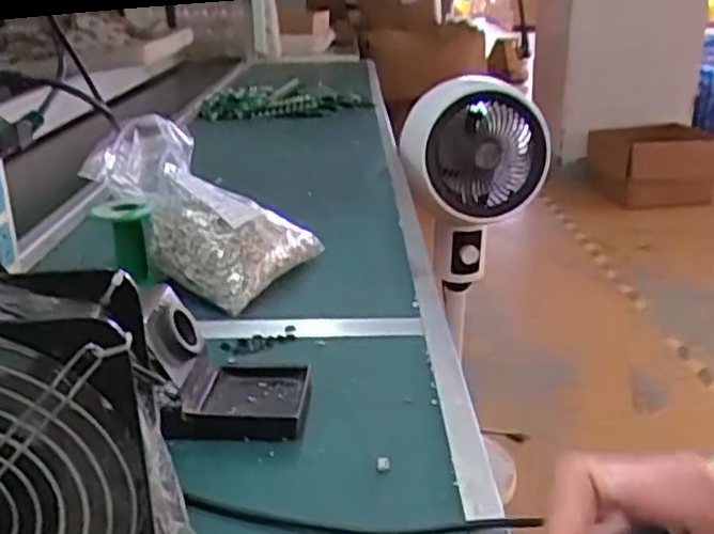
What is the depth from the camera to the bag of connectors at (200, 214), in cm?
69.2
